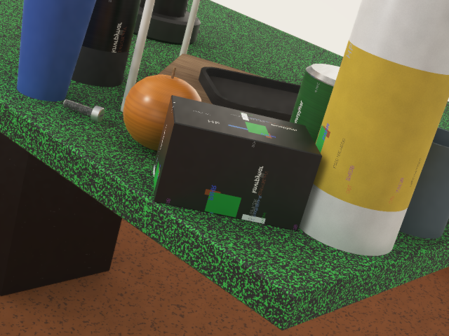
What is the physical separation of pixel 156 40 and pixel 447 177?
0.58 meters

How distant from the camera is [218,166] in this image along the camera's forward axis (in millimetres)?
644

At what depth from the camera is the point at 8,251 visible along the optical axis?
2.15 meters

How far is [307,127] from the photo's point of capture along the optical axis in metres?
0.73

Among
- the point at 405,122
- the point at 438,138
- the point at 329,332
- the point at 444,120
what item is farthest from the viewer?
the point at 329,332

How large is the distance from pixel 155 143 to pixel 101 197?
7.7 cm

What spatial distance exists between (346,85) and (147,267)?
6.521ft

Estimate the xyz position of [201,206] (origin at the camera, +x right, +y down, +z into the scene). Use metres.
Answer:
(-0.018, 0.031, 0.655)

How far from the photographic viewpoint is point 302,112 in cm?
73.8

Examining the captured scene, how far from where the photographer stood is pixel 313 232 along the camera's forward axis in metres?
0.67

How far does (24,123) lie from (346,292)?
33.1cm

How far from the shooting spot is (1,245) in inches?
85.29

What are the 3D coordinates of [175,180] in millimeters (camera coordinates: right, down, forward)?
(-38, 10, 645)

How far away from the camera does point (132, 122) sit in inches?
28.94

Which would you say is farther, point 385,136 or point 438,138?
point 438,138

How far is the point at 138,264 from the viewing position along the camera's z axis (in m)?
2.56

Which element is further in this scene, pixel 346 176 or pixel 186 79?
pixel 186 79

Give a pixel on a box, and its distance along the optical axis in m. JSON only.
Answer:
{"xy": [234, 164], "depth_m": 0.644}
